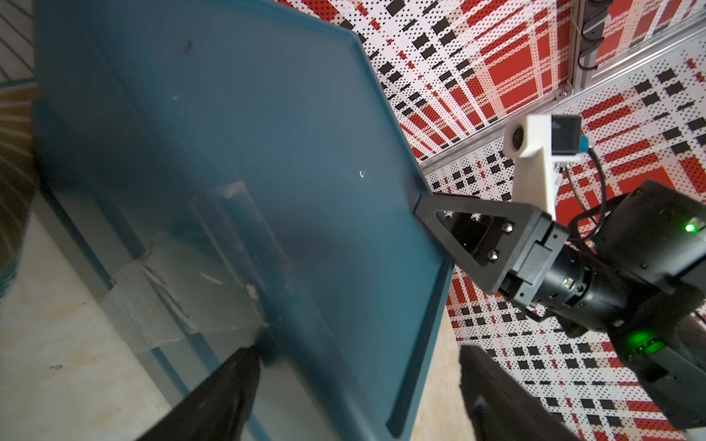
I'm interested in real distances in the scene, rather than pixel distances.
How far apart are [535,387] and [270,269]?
821mm

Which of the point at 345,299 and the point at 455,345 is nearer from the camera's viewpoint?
the point at 345,299

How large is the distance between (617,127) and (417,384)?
75.7 cm

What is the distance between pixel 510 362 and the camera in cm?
66.2

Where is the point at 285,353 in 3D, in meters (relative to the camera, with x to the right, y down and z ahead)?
(-0.022, 0.041, 0.083)

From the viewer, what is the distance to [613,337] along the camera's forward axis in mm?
208

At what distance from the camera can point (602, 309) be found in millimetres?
201

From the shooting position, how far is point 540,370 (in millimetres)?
620

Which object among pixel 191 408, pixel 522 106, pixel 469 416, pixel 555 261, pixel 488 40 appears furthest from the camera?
pixel 522 106

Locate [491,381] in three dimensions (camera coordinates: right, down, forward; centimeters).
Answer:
(4.1, 4.4, 7.3)

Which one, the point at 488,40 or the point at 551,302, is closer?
the point at 551,302

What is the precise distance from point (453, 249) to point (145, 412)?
0.916ft

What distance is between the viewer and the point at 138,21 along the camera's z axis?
8.0 centimetres

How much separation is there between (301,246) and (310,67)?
107 millimetres

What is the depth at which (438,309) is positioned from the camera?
163 millimetres

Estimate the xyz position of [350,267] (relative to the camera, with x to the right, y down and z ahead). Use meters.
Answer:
(-0.001, 0.021, 0.118)

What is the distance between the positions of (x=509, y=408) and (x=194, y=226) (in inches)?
4.09

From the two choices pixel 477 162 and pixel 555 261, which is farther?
pixel 477 162

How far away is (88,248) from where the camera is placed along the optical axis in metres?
0.157

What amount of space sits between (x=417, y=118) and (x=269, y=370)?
0.609 meters

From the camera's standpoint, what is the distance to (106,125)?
8.8 cm

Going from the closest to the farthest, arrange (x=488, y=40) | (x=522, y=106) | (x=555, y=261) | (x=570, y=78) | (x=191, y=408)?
1. (x=191, y=408)
2. (x=555, y=261)
3. (x=488, y=40)
4. (x=570, y=78)
5. (x=522, y=106)

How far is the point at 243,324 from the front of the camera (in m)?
0.089
